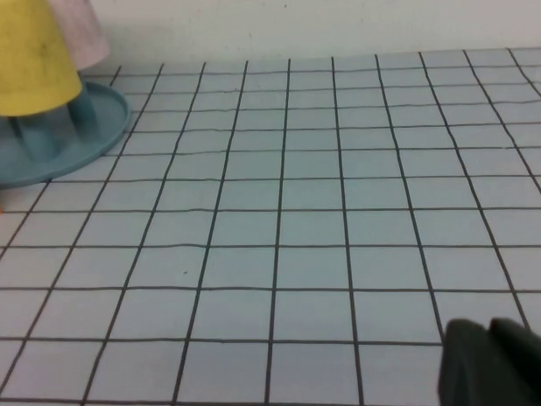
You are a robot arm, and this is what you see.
is the spot at pixel 408,41 closer than 900 mm to the camera
Answer in JSON.
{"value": true}
The spot at pixel 116,209 — depth, in mm? Answer in JSON.
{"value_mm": 386}
Which is the closer of the two, the spot at pixel 95,385 or the spot at pixel 94,140? Answer in JSON.
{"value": "spot at pixel 95,385"}
